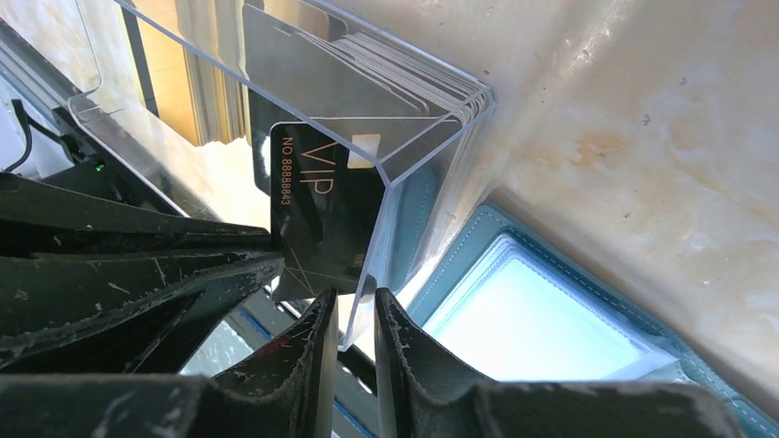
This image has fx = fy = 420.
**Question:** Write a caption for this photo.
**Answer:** A black gripper at a clear holder containing a VIP card.

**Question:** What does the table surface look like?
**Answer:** It is a glossy beige surface with brownish, marble-like blotches.

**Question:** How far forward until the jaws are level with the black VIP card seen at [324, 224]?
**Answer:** Projected onto the approach axis, the distance from the fingertips to the black VIP card seen at [324, 224] comes to 0.7 centimeters.

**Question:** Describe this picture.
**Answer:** Black gripper fingers reach toward a clear plastic holder with a dark card in it, on a beige surface beside a blue-edged item with stitching.

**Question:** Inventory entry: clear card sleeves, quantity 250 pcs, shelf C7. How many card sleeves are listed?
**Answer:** 250 pcs

